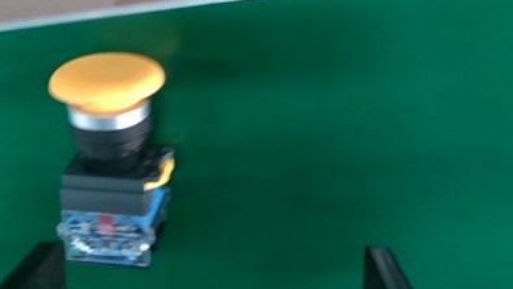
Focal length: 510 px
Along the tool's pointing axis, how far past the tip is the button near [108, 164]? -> 0.024 meters.
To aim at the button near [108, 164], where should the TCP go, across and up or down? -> Left: 0.041 meters, then up: 0.024 meters.
